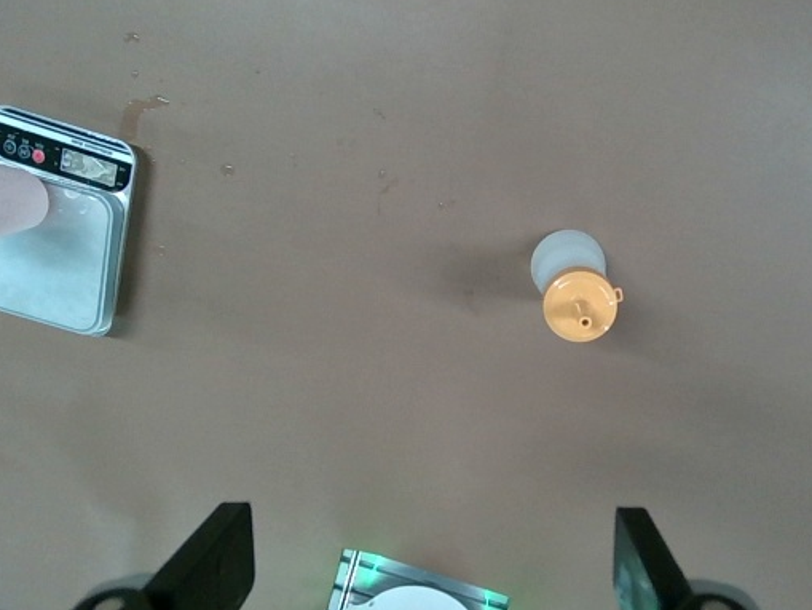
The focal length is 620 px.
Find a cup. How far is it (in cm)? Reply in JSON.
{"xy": [5, 197], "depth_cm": 52.4}
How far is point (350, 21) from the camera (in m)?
0.558
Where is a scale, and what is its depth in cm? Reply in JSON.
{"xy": [51, 275], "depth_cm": 60.2}
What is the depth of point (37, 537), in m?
0.722
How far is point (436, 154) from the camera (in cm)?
58.1
